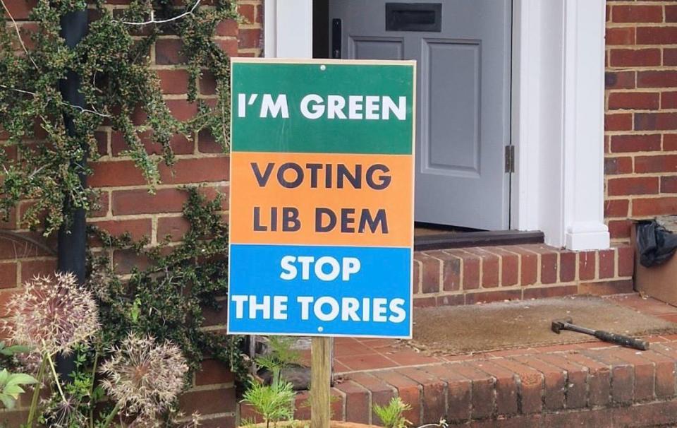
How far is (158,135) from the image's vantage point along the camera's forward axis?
12.0 ft

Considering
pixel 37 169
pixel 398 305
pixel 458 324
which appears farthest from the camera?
pixel 458 324

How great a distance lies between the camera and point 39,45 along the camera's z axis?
11.5 ft

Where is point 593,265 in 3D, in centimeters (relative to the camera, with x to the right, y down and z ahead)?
(116, 24, 529)

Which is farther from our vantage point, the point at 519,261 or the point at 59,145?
the point at 519,261

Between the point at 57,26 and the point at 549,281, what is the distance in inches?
104

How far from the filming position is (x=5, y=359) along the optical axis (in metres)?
3.58

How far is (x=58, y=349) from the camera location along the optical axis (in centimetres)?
309

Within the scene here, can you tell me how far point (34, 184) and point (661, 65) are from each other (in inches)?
122

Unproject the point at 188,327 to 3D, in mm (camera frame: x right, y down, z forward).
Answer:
(-499, 377, 3875)

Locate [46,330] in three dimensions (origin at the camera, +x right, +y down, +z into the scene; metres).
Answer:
(-0.78, 0.31, 3.13)

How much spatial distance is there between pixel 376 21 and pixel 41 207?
9.59 feet

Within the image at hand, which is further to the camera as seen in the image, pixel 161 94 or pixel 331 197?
pixel 161 94

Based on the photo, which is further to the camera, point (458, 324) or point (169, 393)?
point (458, 324)

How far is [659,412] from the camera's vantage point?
171 inches

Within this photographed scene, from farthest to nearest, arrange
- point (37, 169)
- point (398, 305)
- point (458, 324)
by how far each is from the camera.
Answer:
point (458, 324)
point (37, 169)
point (398, 305)

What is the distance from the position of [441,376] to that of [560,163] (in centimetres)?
155

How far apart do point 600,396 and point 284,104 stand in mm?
1878

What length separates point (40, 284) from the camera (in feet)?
11.4

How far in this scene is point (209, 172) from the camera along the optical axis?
12.7 ft

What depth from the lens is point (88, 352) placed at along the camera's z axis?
369 centimetres

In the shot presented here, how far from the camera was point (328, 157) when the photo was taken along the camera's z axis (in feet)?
9.92

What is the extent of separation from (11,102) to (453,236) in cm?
240
